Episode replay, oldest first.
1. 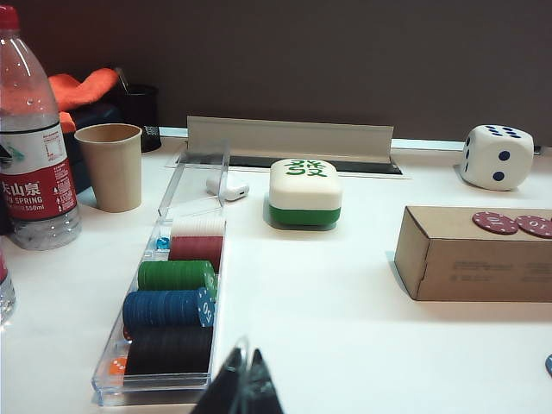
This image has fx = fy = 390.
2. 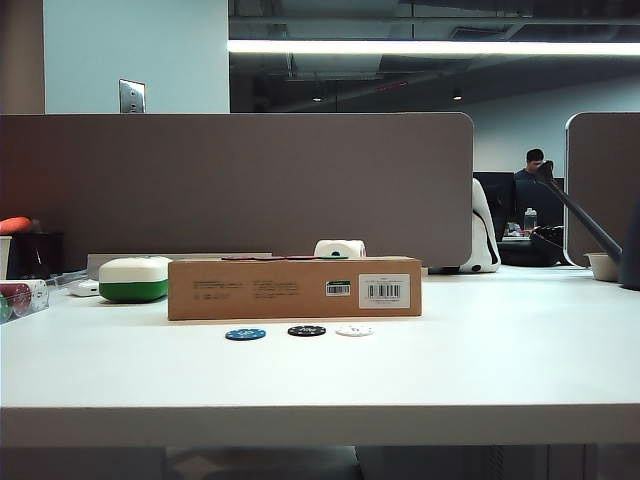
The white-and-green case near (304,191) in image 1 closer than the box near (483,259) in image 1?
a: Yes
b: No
b: No
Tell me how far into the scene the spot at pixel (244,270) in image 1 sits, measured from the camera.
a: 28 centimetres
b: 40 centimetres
b: 40 centimetres
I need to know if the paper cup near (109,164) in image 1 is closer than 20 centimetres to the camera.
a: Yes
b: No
b: No
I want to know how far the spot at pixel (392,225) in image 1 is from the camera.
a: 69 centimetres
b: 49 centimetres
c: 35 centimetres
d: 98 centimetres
b: 49 centimetres
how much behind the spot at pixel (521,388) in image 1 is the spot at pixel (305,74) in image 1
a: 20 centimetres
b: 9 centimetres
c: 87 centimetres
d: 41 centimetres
d: 41 centimetres
